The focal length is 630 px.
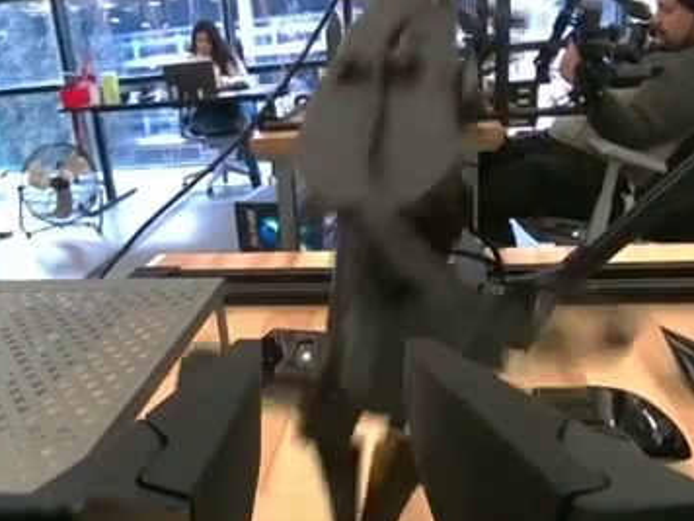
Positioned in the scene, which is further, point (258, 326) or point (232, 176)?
point (232, 176)

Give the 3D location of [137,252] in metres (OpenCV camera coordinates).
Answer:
(-1.225, -0.045, 3.569)

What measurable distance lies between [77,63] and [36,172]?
818 mm

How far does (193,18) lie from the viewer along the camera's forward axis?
13.639 ft

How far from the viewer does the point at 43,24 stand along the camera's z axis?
4.16m

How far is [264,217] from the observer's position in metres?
2.64

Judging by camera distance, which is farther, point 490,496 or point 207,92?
point 207,92

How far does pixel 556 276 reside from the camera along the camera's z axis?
694mm

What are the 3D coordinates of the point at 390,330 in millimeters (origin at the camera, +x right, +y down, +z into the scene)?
(15, 26, 237)

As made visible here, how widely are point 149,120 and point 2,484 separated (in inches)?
172.33

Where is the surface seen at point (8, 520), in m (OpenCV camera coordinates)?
(-0.019, 0.014, 0.033)

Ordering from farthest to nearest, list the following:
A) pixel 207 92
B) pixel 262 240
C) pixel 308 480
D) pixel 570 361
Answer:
pixel 207 92 > pixel 262 240 > pixel 570 361 > pixel 308 480

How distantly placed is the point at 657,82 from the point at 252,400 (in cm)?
192.2

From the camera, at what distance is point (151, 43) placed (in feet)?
13.80

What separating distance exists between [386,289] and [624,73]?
176.9cm

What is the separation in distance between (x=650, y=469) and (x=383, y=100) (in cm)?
18.5

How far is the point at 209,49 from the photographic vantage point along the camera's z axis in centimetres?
404.2

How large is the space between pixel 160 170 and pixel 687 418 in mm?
4268

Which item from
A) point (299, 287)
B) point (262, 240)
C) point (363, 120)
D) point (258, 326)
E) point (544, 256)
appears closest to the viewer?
point (363, 120)

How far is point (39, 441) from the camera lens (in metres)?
0.27

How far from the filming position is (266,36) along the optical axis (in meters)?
4.17

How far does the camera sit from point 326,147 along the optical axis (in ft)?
0.78
